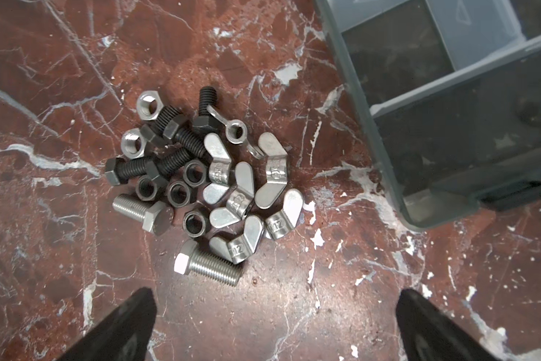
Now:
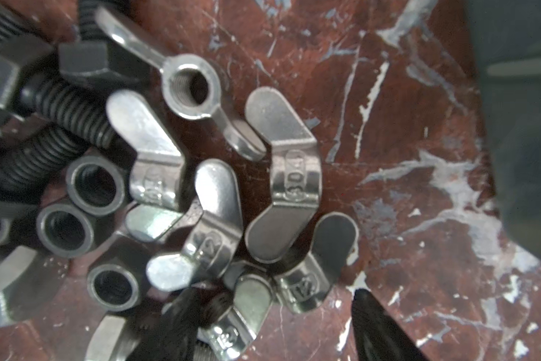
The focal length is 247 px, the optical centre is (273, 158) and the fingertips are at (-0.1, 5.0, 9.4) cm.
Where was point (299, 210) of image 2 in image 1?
[277, 185]
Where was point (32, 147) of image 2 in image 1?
[174, 155]
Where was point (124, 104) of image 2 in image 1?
[210, 138]
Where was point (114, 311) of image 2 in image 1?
[193, 237]
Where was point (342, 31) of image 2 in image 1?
[300, 109]
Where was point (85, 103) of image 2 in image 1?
[196, 138]
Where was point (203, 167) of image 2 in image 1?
[238, 164]
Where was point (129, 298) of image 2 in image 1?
[200, 230]
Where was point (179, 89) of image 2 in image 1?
[231, 132]
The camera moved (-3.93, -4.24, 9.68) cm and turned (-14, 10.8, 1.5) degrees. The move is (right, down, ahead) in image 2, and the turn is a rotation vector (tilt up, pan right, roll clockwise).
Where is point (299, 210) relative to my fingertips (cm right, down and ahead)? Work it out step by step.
Match in image 1: (277, 185)
Lens distortion: small
With the camera's turn undone = (277, 185) rotated by (14, -10.8, -1.5) degrees = (230, 125)
Shift in y = 125 - 210 = -85 px
Pixels from centre = 125 - 158 = -33 px
Depth = (focal length * move down - pixels from centre * move ahead) / shift = (247 * (-4.24) - (-33) * 9.68) / (-85) = (-1047.28 - (-319.44)) / (-85) = -727.84 / (-85) = 8.6 cm
Right of the camera = (x - centre x) * depth / focal length = (299 - 273) * 8.6 / 247 = 0.9 cm
Down from the camera = (y - centre y) * depth / focal length = (210 - 158) * 8.6 / 247 = 1.8 cm
Offset = (right, down, depth) - fingertips = (0.9, 1.8, 8.6) - (-0.1, 5.0, 9.4) = (1.0, -3.2, -0.8) cm
Between the fingers? no
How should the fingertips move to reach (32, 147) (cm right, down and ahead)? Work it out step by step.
Match in image 1: (174, 155)
Lens distortion: small
With the camera's turn undone = (174, 155) rotated by (14, -10.8, -1.5) degrees = (109, 93)
Shift in x = 109 - 32 = 77 px
Pixels from centre = 109 - 273 = -164 px
Depth = (focal length * move right - pixels from centre * move ahead) / shift = (247 * (-3.93) - (-164) * 9.68) / 77 = (-970.71 - (-1587.52)) / 77 = 616.81 / 77 = 8.0 cm
Right of the camera = (x - centre x) * depth / focal length = (32 - 273) * 8.0 / 247 = -7.8 cm
Down from the camera = (y - centre y) * depth / focal length = (147 - 158) * 8.0 / 247 = -0.4 cm
Offset = (right, down, depth) - fingertips = (-7.8, -0.4, 8.0) - (-0.1, 5.0, 9.4) = (-7.7, -5.4, -1.4) cm
Between the fingers? no
